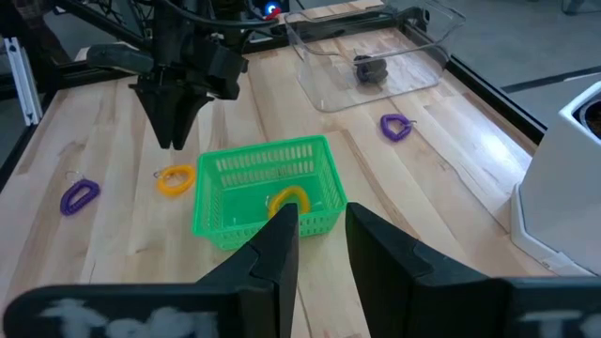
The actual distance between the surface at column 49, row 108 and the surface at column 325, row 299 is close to 23.7 inches.
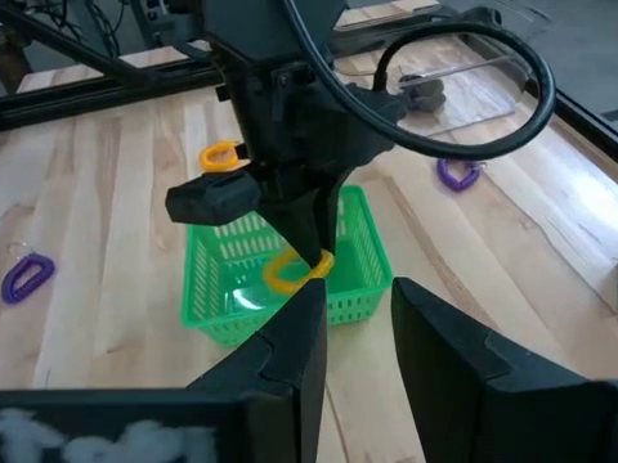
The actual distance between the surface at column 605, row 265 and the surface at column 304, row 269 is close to 10.2 inches.
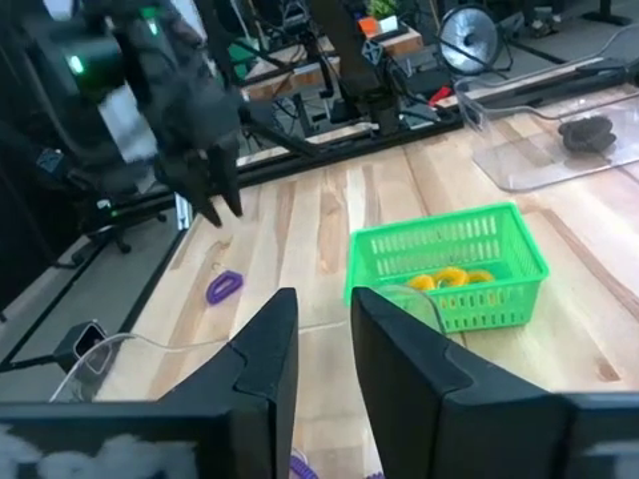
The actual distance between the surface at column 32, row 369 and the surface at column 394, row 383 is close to 99.9 inches.
